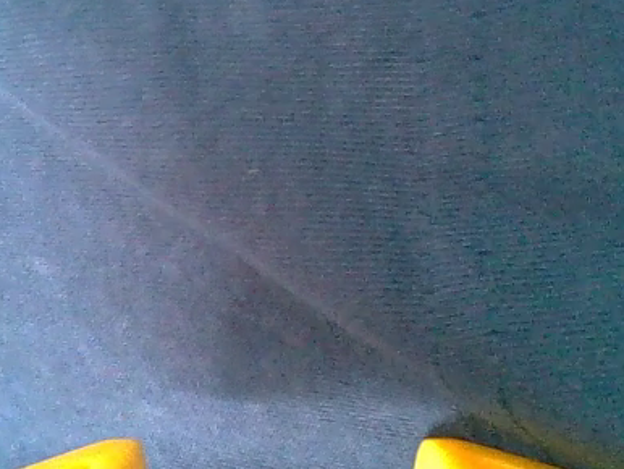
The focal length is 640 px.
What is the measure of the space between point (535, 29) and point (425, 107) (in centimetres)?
1.4

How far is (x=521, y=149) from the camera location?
0.234 ft

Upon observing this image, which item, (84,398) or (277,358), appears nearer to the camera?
(277,358)

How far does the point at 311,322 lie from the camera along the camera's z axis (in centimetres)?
9.0

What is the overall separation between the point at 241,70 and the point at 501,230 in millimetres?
37

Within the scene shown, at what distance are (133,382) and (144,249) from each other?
0.03m

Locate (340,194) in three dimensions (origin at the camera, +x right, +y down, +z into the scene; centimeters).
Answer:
(0.4, -0.5, 8.2)

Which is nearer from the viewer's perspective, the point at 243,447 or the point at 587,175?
the point at 587,175

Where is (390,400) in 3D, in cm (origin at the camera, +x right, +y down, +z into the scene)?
(1.1, 2.3, 9.0)

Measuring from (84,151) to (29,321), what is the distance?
3.9cm

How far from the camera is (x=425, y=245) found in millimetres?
80

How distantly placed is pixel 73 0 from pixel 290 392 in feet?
0.21

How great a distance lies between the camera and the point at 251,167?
3.34 inches

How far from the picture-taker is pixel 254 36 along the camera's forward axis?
78 millimetres

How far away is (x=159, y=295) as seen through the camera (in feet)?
0.33

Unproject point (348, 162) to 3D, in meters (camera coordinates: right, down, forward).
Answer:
(0.004, -0.009, 0.080)

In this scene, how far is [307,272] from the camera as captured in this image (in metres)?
0.09

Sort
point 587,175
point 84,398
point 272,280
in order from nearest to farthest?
point 587,175
point 272,280
point 84,398

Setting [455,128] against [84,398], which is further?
[84,398]

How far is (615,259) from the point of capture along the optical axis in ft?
0.23

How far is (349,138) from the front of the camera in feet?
0.26

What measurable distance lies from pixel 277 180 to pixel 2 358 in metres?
0.07

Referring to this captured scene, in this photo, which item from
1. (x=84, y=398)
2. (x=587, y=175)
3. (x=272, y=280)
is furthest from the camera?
(x=84, y=398)
